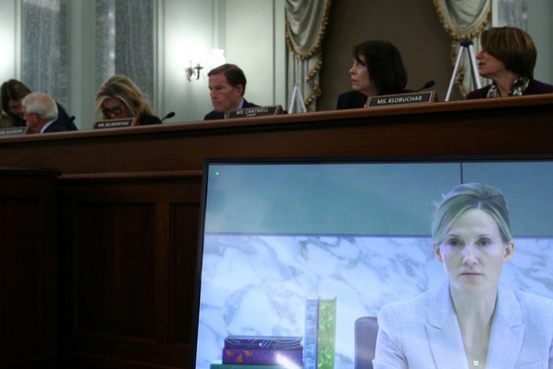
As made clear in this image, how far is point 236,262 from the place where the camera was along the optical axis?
4.42 ft

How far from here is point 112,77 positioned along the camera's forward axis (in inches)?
150

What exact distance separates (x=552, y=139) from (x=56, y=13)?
504 cm

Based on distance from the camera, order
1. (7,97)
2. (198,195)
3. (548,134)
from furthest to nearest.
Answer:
1. (7,97)
2. (198,195)
3. (548,134)

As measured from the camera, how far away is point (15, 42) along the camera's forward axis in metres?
5.80

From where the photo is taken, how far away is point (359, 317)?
4.05 feet

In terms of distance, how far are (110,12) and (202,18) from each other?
1527 millimetres

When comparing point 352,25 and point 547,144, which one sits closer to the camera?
point 547,144

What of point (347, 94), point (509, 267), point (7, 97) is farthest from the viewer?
point (7, 97)

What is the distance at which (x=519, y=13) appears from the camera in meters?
5.32

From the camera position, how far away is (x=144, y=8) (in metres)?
6.39

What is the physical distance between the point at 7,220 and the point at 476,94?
2081 mm

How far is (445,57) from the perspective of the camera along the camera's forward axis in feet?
20.0

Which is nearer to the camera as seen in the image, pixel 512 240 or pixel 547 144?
pixel 512 240

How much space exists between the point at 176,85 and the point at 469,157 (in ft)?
19.9

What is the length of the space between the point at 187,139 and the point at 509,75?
1468mm

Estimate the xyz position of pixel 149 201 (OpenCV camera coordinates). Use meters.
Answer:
(-0.43, 0.06, 2.24)

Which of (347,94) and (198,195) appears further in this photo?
(347,94)

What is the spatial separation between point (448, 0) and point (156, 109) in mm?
3027

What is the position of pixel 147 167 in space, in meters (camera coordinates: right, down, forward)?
(-0.47, -0.06, 2.40)

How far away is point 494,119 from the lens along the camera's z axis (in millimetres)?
1743

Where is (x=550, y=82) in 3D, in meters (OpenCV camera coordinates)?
(2.18, -0.81, 5.25)

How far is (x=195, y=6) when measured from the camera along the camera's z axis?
7.21 meters
